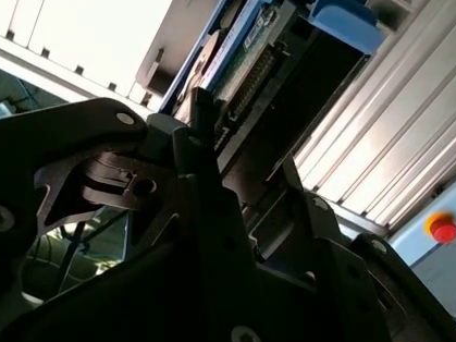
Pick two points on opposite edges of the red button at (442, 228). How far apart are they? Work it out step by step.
True span ≈ 3.1 cm
Endpoints: (436, 220), (452, 241)
Span in pixels = √((452 - 436)² + (241 - 220)²) = 26 px
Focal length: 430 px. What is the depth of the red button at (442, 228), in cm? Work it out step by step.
Distance = focal length · true span / span in pixels = 430 · 3.1 / 26 = 51.3 cm
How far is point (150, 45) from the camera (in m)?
0.455
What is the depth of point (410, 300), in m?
0.107
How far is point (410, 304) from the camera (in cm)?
10.6
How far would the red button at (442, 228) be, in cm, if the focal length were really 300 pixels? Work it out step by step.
Distance = focal length · true span / span in pixels = 300 · 3.1 / 26 = 35.8 cm
